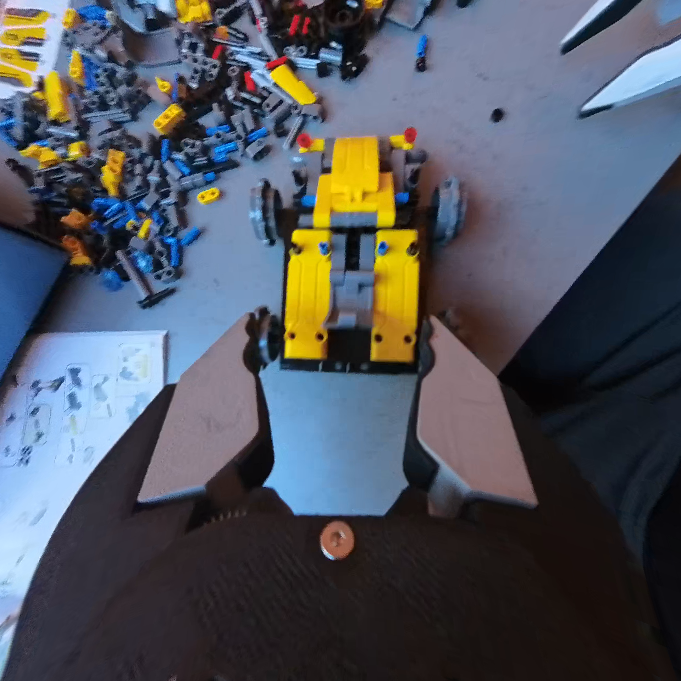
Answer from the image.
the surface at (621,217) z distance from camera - 18.9 cm.
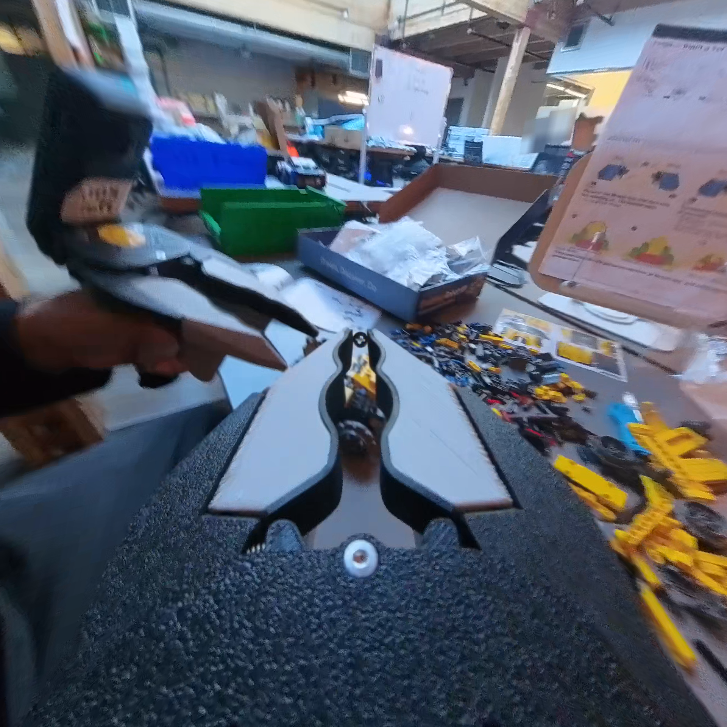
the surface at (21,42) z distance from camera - 404.7 cm.
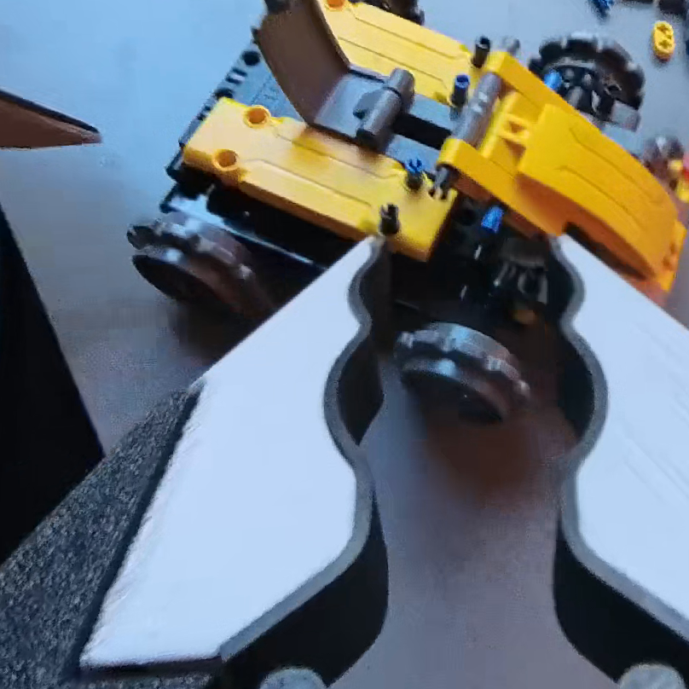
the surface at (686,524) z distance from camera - 7.0 cm.
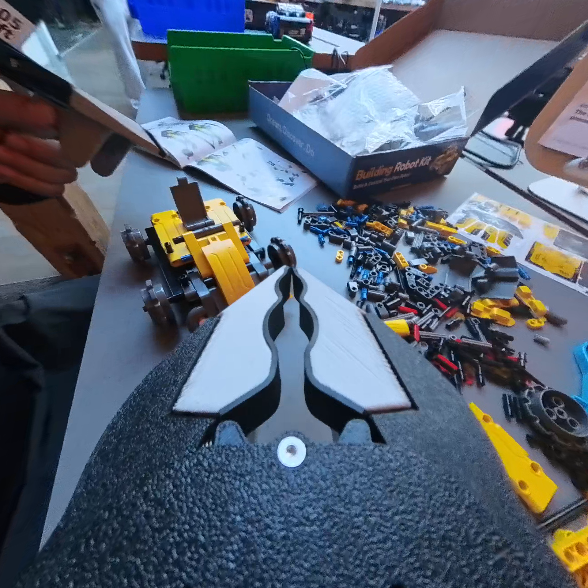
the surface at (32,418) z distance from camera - 24.7 cm.
